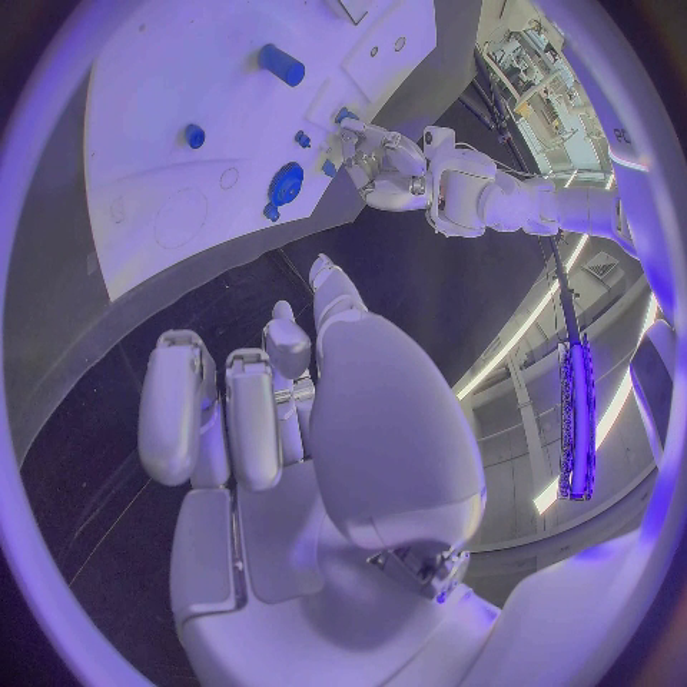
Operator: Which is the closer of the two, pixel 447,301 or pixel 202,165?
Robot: pixel 202,165
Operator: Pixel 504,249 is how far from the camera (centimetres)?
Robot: 87.0 centimetres
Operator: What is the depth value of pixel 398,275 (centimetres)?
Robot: 102.6 centimetres
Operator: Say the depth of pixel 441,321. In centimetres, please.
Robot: 106.6 centimetres
